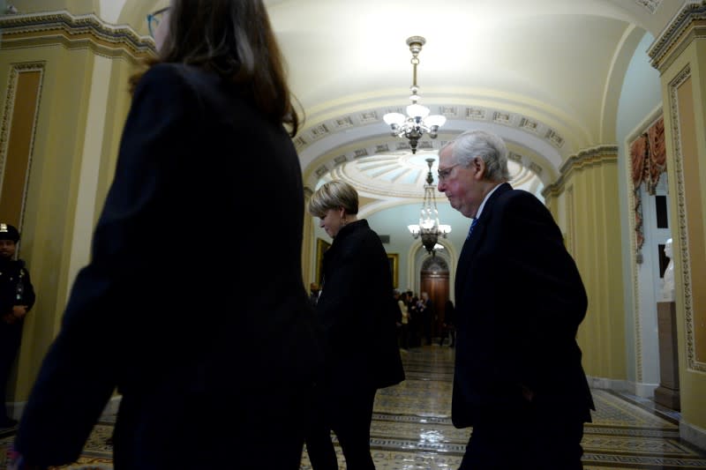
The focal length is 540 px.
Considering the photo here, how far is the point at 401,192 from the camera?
17.2 metres

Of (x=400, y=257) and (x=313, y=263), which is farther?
(x=400, y=257)

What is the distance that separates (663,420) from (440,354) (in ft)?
26.2

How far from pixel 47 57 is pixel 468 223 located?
15463mm

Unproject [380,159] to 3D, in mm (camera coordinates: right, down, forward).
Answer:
(748, -2042, 14500)

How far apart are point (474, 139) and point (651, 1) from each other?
442 centimetres

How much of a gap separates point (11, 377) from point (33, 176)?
1.61m

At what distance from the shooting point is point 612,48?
695 centimetres

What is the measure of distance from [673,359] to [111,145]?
6.33m

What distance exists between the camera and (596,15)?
20.2 feet

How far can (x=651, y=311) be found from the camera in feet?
24.0

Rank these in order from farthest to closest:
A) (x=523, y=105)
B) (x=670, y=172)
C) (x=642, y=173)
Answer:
(x=523, y=105) → (x=642, y=173) → (x=670, y=172)

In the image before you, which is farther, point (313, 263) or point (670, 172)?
point (313, 263)

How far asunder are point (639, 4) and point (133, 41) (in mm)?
4784

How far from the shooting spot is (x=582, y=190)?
838 centimetres

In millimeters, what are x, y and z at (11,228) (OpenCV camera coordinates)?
(-2630, -48, 4156)

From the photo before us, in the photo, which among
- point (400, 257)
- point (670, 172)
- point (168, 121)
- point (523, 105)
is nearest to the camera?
point (168, 121)

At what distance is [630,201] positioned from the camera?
763 centimetres

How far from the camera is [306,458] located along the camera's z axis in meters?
3.61

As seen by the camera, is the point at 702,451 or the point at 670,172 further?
the point at 670,172

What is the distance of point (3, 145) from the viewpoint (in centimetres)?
453

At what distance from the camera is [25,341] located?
421 cm

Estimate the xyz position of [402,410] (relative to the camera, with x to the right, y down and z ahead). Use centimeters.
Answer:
(51, 180, 553)
